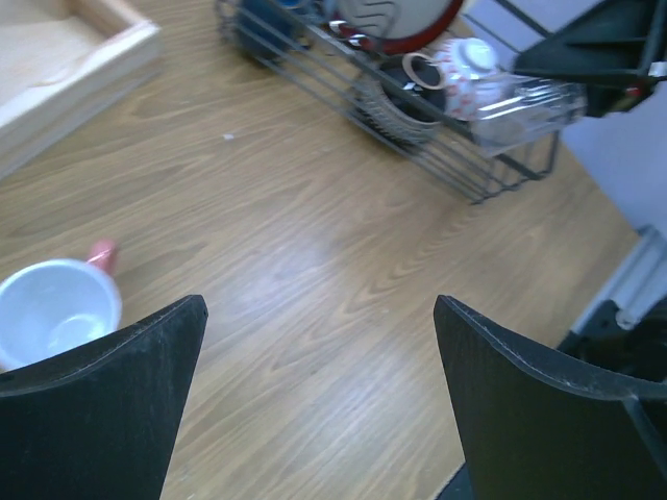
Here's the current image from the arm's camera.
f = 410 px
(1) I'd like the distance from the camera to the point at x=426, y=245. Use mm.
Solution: approximately 472 millimeters
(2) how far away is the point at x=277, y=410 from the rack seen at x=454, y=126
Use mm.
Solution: approximately 309 millimeters
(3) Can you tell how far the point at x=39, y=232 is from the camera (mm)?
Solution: approximately 332 millimeters
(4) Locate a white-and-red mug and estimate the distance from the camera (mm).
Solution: x=464, y=68, 501 millimeters
